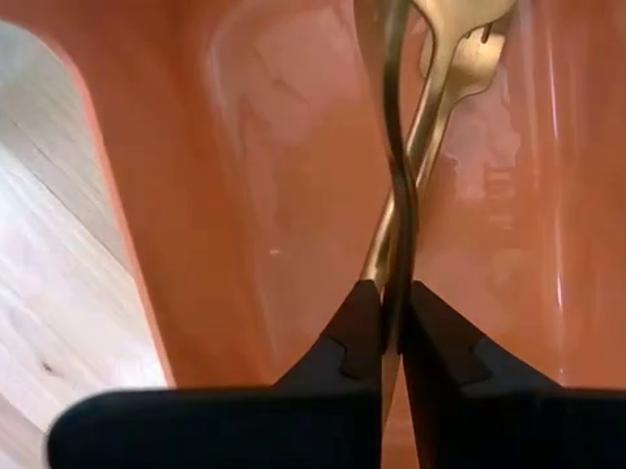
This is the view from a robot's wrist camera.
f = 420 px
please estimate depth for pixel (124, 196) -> 11.3 cm
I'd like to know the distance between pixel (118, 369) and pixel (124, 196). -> 11.3 cm
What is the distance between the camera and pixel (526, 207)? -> 13.9 cm
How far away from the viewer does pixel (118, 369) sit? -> 19.4 cm
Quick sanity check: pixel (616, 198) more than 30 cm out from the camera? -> no
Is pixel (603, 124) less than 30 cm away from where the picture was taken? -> yes
